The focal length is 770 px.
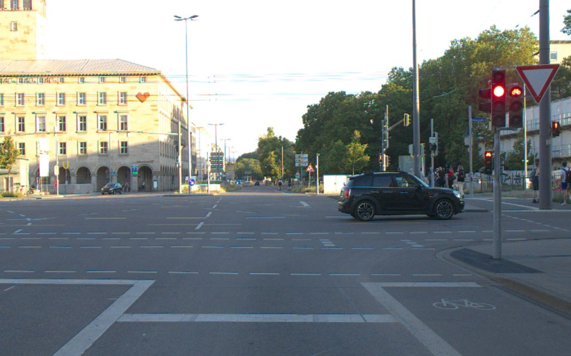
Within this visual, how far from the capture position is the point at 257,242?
61.0 ft

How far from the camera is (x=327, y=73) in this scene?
41727mm

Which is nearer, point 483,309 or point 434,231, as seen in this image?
point 483,309

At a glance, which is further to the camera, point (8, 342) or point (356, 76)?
point (356, 76)

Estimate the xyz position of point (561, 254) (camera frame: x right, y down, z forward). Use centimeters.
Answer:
(565, 149, 1590)

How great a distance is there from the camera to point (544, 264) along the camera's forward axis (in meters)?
14.2

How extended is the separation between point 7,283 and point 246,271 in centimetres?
396

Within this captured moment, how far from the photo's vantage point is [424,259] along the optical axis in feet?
51.3

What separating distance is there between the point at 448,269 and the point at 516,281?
2210 millimetres

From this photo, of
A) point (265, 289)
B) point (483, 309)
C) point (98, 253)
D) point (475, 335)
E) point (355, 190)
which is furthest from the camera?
point (355, 190)

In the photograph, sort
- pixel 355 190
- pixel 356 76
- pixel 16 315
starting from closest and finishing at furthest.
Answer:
pixel 16 315 → pixel 355 190 → pixel 356 76

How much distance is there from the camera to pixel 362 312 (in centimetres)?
927

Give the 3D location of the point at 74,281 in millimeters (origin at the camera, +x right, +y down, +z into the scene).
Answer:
(-3248, 1528, 11767)

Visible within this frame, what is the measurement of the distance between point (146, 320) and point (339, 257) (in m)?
7.42

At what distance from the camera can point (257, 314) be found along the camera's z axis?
909cm

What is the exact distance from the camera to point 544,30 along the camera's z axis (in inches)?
1170

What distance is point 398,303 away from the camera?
10.0m

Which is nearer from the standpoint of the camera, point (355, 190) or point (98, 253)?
point (98, 253)

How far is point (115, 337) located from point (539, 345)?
13.7ft

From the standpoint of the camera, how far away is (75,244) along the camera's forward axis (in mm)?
18179

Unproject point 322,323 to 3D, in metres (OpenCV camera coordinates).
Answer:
(0.40, 1.54, 8.54)

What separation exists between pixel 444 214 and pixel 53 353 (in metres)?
20.5

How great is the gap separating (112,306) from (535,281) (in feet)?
20.0
